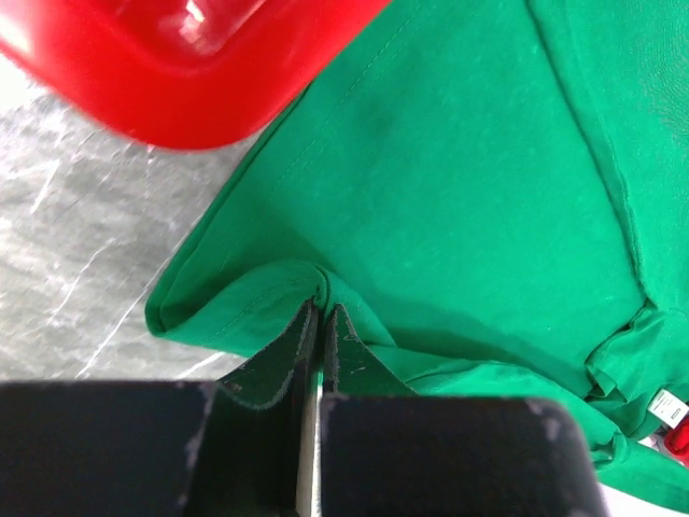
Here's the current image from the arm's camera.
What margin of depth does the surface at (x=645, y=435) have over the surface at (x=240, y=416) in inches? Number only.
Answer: 18.1
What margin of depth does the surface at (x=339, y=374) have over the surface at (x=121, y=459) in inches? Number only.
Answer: 2.1
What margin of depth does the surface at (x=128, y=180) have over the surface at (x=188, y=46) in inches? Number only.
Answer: 3.1
